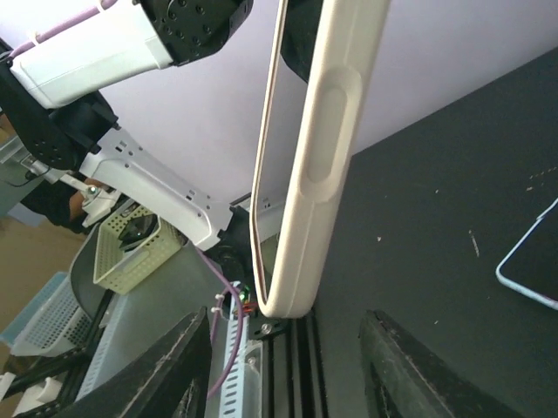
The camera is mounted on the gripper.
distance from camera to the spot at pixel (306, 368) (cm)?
43.7 cm
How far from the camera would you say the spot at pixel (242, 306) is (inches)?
21.7 in
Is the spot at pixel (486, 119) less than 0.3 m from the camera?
no
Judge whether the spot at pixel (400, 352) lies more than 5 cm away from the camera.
yes
